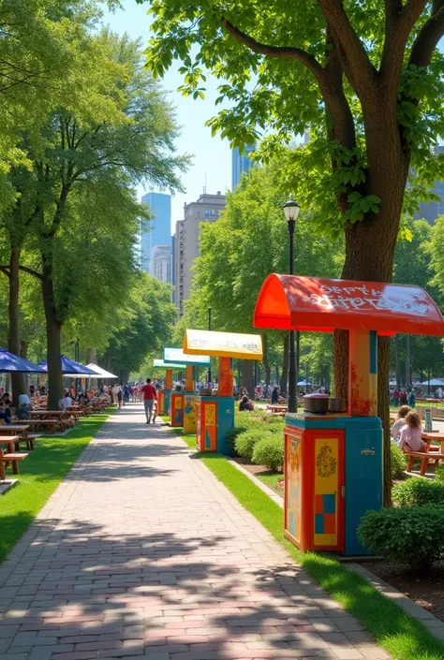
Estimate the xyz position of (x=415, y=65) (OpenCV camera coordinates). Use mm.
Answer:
(2423, -3320, 9398)

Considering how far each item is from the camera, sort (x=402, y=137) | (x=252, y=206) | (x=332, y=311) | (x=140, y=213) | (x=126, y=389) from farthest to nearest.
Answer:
1. (x=126, y=389)
2. (x=252, y=206)
3. (x=140, y=213)
4. (x=402, y=137)
5. (x=332, y=311)

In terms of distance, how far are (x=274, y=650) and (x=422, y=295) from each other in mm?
4682

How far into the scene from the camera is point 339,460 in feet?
25.1

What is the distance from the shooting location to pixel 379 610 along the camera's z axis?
5.63m

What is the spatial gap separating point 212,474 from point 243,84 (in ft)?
24.0

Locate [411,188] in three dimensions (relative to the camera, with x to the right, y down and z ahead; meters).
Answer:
(3.07, -2.29, 12.16)

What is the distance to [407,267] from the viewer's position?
6725 cm

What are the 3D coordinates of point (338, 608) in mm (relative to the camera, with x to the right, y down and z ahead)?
(911, 2181, 5863)

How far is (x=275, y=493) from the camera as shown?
11773mm

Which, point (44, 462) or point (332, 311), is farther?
point (44, 462)

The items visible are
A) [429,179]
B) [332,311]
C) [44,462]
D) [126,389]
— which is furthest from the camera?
[126,389]

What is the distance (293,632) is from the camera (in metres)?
5.30

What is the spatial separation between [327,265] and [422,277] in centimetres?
2681

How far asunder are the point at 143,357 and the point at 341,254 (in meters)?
31.7

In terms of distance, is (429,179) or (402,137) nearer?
(402,137)

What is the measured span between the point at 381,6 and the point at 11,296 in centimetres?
2058

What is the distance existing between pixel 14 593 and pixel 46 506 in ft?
15.4

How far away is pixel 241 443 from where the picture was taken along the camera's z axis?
54.9 ft

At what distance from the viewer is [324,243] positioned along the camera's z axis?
1713 inches

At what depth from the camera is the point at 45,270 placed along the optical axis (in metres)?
28.4

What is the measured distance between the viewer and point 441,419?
37.0 meters
